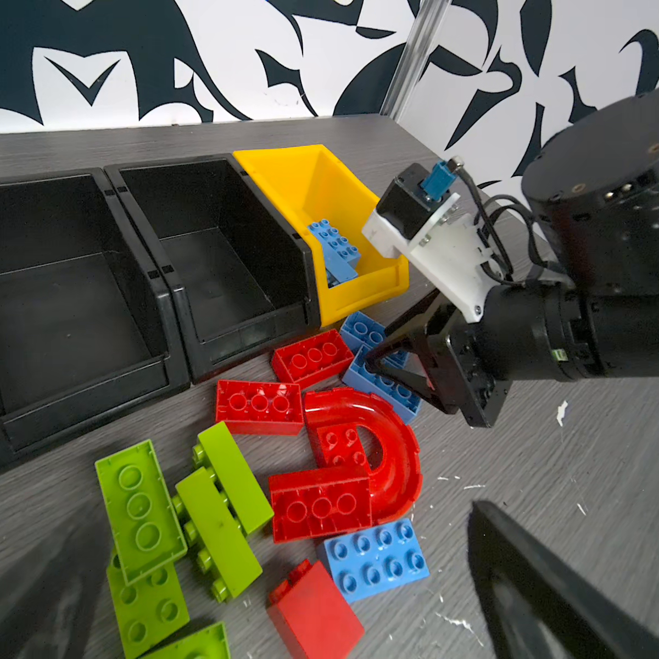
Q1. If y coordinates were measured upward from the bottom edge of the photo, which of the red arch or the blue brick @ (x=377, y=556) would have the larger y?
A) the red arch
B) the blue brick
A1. A) the red arch

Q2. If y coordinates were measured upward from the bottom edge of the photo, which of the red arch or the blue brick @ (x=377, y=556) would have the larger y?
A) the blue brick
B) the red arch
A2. B) the red arch

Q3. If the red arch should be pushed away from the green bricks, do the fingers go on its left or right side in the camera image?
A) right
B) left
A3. B) left

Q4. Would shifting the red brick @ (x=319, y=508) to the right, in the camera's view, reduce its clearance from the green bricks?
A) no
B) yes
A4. A) no

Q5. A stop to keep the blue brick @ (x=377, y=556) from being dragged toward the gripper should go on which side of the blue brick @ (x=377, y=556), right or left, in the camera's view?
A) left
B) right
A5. A) left

